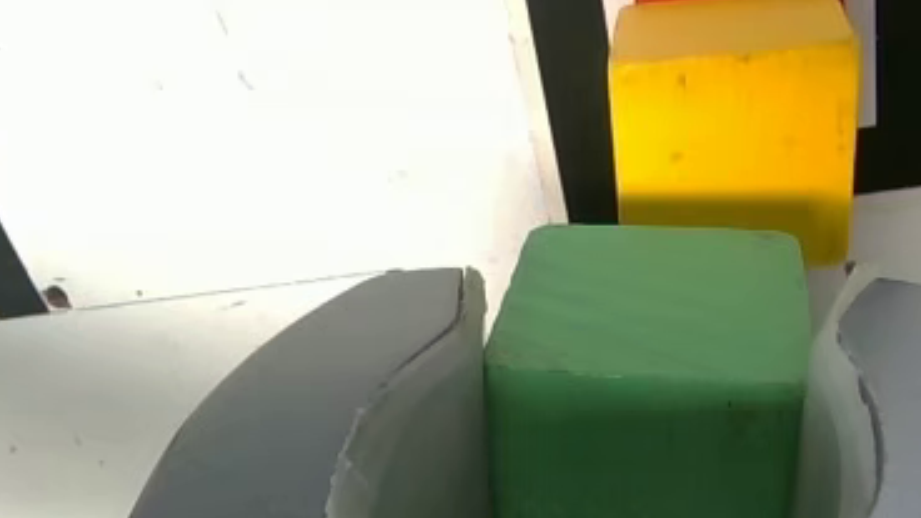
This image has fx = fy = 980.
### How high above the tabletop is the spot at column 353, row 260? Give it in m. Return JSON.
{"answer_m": 0.000}

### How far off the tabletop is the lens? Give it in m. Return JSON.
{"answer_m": 0.243}

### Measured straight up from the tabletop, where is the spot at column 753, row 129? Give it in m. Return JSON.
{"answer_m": 0.082}

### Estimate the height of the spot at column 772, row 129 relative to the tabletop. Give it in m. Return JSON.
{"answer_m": 0.082}

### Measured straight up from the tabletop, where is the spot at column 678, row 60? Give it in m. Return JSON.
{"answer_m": 0.080}

